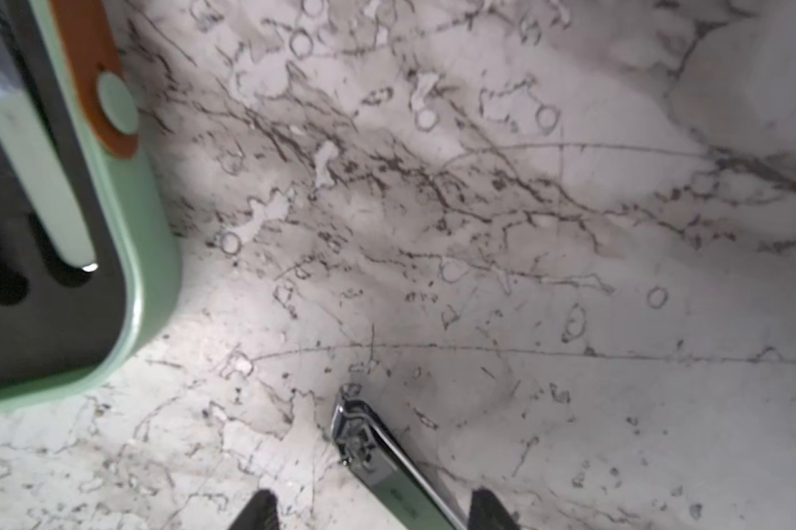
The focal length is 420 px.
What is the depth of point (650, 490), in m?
0.125
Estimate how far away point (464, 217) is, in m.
0.107
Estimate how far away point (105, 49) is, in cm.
8.8
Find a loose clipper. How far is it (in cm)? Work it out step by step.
Position in the image: (394, 475)
Edge pixels: (375, 496), (415, 464)
Apparent span = √((415 − 375)² + (496 − 464)²) = 51 px
Physical span ≈ 1.3 cm
Depth = focal length × physical span ÷ apparent span = 420 × 1.3 ÷ 51 = 10.7 cm
